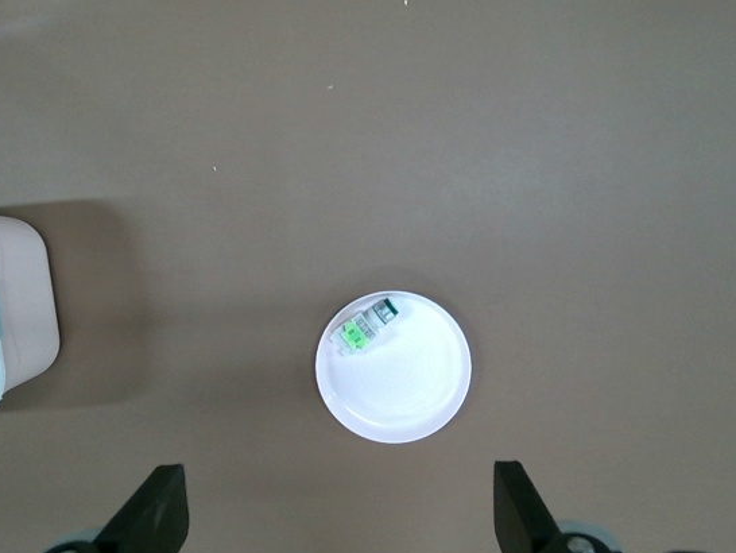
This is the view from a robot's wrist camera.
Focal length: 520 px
depth from camera for point <519, 363>
a: 43.6 centimetres
b: 62.2 centimetres
c: 88.8 centimetres
-> b
Say how far point <356, 24> is from the pink plate at pixel <406, 394>.
a: 96.1 centimetres
b: 43.8 centimetres
c: 19.9 centimetres
-> b
Tell me the distance from the camera to the pink plate at pixel <406, 394>.
a: 63.2 centimetres
b: 88.7 centimetres
-> a
Point <14, 525> and point <735, 70>: which one is nearer to the camera?
a: point <735, 70>
b: point <14, 525>
-> a
I want to know how far point <329, 310> is from the camera.
a: 16.8 centimetres
b: 32.6 centimetres
c: 122.5 centimetres
d: 63.2 centimetres
-> d
